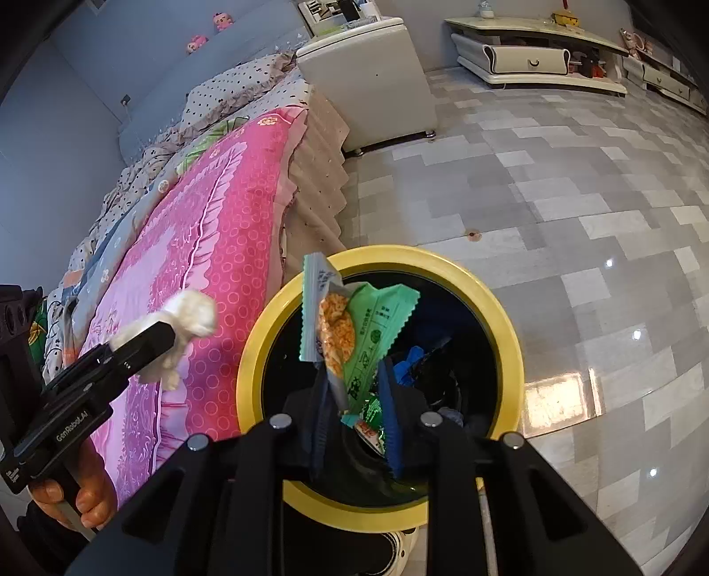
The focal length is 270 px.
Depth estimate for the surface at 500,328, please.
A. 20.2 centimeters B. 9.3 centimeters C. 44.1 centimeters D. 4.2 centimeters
A.
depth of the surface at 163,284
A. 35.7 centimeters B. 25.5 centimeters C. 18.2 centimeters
A.
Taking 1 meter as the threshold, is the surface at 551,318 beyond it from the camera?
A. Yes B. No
B.
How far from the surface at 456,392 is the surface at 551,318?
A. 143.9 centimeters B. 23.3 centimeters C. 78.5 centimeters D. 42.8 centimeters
D.
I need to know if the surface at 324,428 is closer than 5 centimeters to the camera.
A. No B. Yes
A.
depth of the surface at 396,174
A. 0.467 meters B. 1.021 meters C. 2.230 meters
B.
